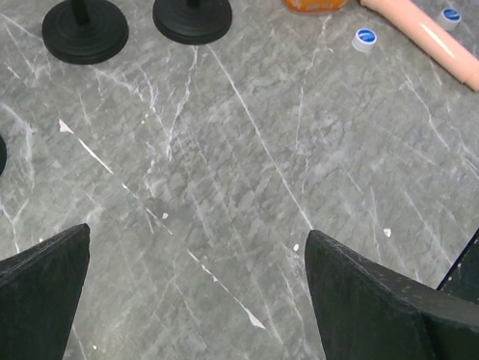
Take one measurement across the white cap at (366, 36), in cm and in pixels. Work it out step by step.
Physical size ≈ 3.4 cm
Opposite edges: (359, 50), (370, 29)
Size in the image = √((370 − 359)² + (50 − 29)²) = 24 px
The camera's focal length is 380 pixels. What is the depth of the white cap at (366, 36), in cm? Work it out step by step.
Depth = focal length × physical size ÷ size in the image = 380 × 3.4 ÷ 24 = 53.8 cm
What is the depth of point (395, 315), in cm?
7.5
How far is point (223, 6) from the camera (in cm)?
51.9
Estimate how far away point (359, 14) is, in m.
0.553
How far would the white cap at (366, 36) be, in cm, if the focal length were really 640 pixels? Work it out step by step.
Depth = focal length × physical size ÷ size in the image = 640 × 3.4 ÷ 24 = 90.7 cm
